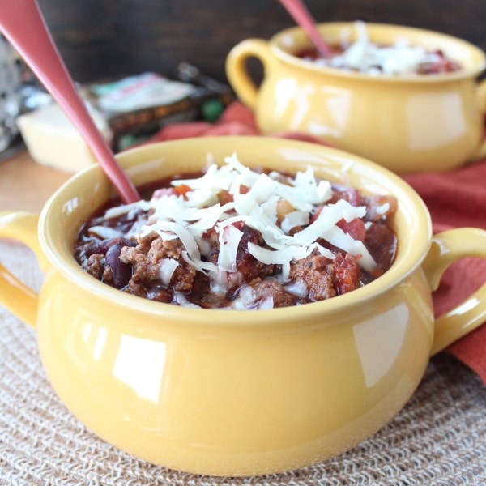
Give an estimate of the overall length of the bowl rim at column 239, row 317. Use centimeters. Return JSON.
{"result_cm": 11.6}
5 cm: is the bowl handle at column 241, row 69 wider than that? Return JSON.
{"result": false}
What's the distance between the diced tomato piece at column 353, row 228 and the bowl rim at column 239, row 317, in centimeters? Return JSON.
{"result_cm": 7.1}
how wide the ground beef chunk at column 152, row 266 is, in centimeters? Return JSON.
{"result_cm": 2.4}
Camera distance of the bowl rim at column 239, row 317, in centimeters? Return JSON.
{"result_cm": 27.4}
Quick one: depth of the ground beef chunk at column 152, row 266, in centimeters? Return JSON.
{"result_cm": 30.8}
What's the distance to the bowl handle at column 241, row 69 from the camera position, in centimeters? Return JSON.
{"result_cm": 52.4}
